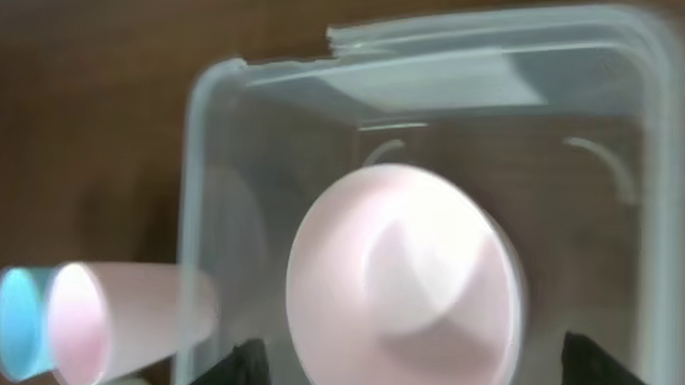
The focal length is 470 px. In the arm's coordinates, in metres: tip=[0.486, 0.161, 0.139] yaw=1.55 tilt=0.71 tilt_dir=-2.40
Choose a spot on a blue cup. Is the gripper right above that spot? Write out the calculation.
Blue cup: at (22, 284)
Where the gripper would land: (563, 283)
Gap right in the picture ≈ -0.365 m
Gap up in the picture ≈ -0.021 m
Picture right, in the arm's axes = (cos(yaw), sin(yaw)) = (cos(1.55), sin(1.55)) = (0.021, 1.000)
Picture up, in the arm's axes = (-sin(yaw), cos(yaw)) = (-1.000, 0.021)
Move = gap right × picture right + gap up × picture up = -0.365 × (0.021, 1.000) + (-0.021) × (-1.000, 0.021) = (0.013, -0.365) m
Target = tip + move = (0.486, 0.161) + (0.013, -0.365) = (0.499, -0.204) m
Distance to move = √(0.013² + (-0.365)²) = 0.365 m
Lined up (within 0.02 m)? 0.365 ≥ 0.02, so no
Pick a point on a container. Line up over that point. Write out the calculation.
Container: at (533, 99)
Where the gripper would land: (563, 283)
Gap right in the picture ≈ -0.006 m
Gap up in the picture ≈ 0.080 m
Picture right, in the arm's axes = (cos(yaw), sin(yaw)) = (cos(1.55), sin(1.55)) = (0.021, 1.000)
Picture up, in the arm's axes = (-sin(yaw), cos(yaw)) = (-1.000, 0.021)
Move = gap right × picture right + gap up × picture up = -0.006 × (0.021, 1.000) + 0.080 × (-1.000, 0.021) = (-0.080, -0.004) m
Target = tip + move = (0.486, 0.161) + (-0.080, -0.004) = (0.406, 0.157) m
Distance to move = √((-0.080)² + (-0.004)²) = 0.080 m
Already lined up (within 0.02 m)? 0.080 ≥ 0.02, so no
